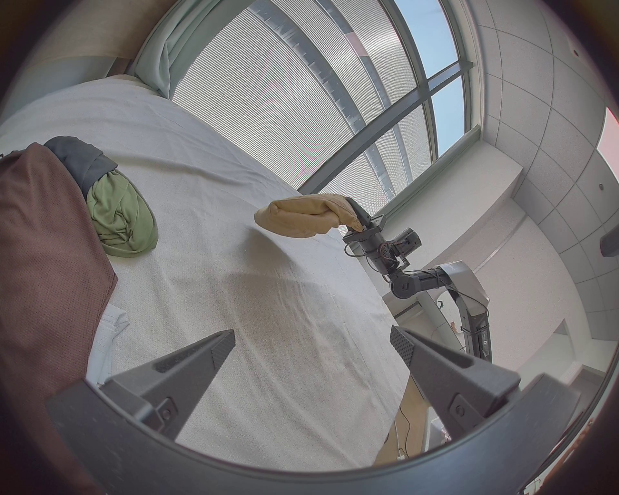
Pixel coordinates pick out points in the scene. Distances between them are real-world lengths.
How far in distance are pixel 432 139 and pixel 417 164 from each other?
38.8cm

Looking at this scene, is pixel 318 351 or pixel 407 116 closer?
pixel 318 351

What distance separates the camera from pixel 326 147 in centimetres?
129.6

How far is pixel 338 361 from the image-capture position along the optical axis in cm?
34.6

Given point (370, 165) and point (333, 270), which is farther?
point (370, 165)

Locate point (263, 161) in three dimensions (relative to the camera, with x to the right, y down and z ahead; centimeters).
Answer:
(-35.1, -66.9, 117.3)

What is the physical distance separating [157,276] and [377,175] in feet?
6.243

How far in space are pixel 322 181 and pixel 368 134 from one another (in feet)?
1.963

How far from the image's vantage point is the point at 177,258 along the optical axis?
21.8 centimetres

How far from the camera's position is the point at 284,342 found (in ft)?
0.918

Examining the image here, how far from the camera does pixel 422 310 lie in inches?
79.40

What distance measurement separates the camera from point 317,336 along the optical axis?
36.0 centimetres

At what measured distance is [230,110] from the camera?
786 mm

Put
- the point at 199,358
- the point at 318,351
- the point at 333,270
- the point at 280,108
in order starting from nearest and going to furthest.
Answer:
1. the point at 199,358
2. the point at 318,351
3. the point at 333,270
4. the point at 280,108

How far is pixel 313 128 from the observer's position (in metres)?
1.121

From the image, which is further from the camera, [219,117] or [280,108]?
[280,108]

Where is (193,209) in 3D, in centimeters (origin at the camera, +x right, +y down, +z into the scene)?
(-24.4, -8.1, 30.3)

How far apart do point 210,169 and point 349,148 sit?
4.176ft

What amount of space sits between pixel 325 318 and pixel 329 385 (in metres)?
0.176

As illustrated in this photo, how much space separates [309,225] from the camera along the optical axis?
1.042 feet

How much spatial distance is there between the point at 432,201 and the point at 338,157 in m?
1.385

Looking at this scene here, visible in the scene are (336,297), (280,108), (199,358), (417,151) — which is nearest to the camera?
(199,358)

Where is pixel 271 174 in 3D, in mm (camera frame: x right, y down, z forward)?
(-253, -492, 1046)
